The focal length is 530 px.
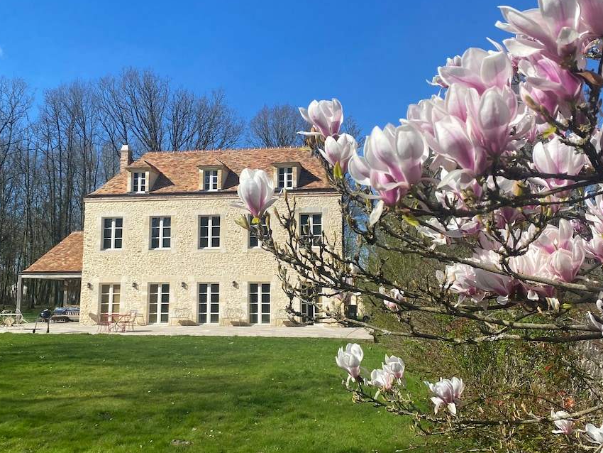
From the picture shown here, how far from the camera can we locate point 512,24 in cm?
94

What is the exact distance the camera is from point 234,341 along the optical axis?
53.6 ft

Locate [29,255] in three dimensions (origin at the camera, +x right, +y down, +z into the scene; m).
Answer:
(-18.51, 1.97, 34.74)

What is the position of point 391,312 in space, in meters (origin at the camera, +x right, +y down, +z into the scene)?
(0.30, 0.29, 1.83)

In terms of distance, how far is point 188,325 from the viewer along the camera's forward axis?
2136 centimetres

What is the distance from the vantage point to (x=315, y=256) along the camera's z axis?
5.87 feet

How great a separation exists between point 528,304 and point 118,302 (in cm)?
2226

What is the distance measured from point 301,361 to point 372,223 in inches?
447

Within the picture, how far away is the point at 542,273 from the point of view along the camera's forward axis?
147 centimetres

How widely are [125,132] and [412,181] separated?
38636 mm

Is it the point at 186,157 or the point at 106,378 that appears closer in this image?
the point at 106,378

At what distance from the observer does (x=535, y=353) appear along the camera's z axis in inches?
198

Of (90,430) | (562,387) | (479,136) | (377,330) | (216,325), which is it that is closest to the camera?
(479,136)

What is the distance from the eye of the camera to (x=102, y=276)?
71.5 feet

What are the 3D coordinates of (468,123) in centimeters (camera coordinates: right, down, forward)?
(30, -19, 100)

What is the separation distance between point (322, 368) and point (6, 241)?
104ft

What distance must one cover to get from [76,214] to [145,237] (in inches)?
689

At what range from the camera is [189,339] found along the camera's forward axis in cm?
1659

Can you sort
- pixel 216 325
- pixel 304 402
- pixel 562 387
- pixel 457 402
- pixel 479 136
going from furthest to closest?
pixel 216 325 → pixel 304 402 → pixel 562 387 → pixel 457 402 → pixel 479 136

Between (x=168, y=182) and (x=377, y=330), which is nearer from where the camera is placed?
(x=377, y=330)

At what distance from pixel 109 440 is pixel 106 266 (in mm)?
17033

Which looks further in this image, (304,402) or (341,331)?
(341,331)

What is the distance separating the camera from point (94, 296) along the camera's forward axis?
71.6 feet
